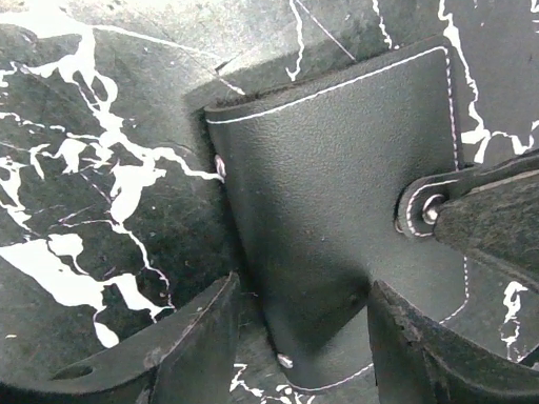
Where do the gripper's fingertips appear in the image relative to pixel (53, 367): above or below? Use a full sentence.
The gripper's fingertips appear above pixel (53, 367) in the image.
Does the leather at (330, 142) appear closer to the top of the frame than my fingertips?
Yes.
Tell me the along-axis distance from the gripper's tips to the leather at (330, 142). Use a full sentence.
For the fingertips to be even with the leather at (330, 142), the arm must advance 1.9 cm.
